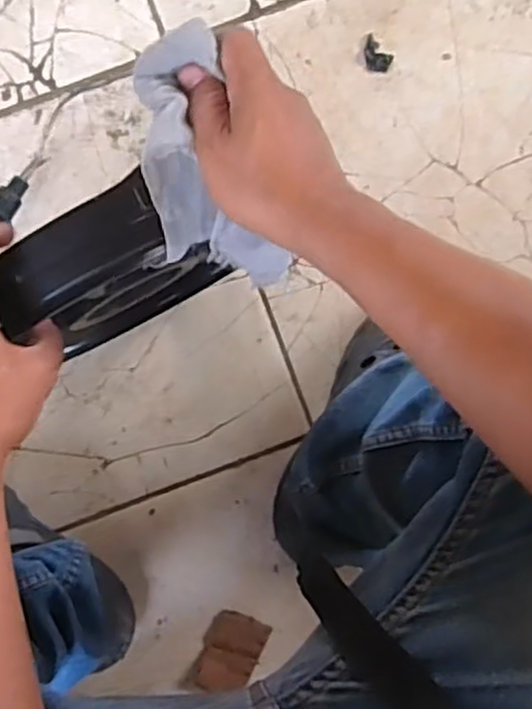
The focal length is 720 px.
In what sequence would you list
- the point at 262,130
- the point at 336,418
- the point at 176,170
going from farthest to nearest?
the point at 336,418
the point at 176,170
the point at 262,130

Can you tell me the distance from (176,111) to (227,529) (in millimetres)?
436

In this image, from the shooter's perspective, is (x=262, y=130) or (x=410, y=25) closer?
(x=262, y=130)

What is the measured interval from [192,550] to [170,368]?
0.182m

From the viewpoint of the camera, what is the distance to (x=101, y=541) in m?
0.690

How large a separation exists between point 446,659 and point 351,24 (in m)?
0.600

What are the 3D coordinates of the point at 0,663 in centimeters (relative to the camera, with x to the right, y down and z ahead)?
(-12.6, 14.6, 32.4)

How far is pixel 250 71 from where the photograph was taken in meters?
0.388

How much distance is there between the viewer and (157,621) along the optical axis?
0.689 m

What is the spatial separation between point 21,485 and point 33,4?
18.41 inches

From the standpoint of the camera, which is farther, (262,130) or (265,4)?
(265,4)

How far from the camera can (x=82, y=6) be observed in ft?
2.335

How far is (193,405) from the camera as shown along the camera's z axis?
70.9cm

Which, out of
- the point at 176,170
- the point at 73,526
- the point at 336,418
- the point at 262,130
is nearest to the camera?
the point at 262,130

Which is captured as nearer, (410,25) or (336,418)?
(336,418)

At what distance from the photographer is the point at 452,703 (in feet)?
1.155

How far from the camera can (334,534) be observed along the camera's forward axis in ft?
1.924

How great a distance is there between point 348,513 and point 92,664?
0.244 meters

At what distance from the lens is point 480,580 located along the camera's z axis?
14.23 inches

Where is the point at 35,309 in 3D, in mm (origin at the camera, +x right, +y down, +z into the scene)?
(-137, -26, 419)

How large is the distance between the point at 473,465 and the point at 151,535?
40.0cm

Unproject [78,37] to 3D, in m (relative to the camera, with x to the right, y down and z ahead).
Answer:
(-0.185, -0.308, 0.712)

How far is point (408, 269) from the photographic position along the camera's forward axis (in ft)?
1.124
